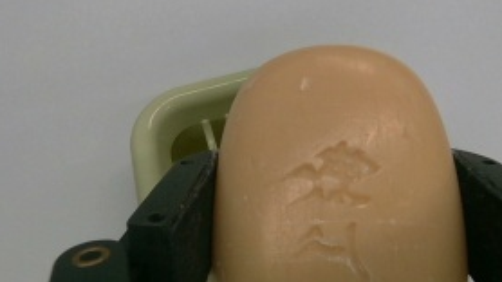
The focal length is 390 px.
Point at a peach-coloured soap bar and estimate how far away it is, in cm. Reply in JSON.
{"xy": [340, 243], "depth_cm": 7.2}
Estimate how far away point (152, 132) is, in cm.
12.9
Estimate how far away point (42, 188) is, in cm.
15.4
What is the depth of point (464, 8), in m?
0.19
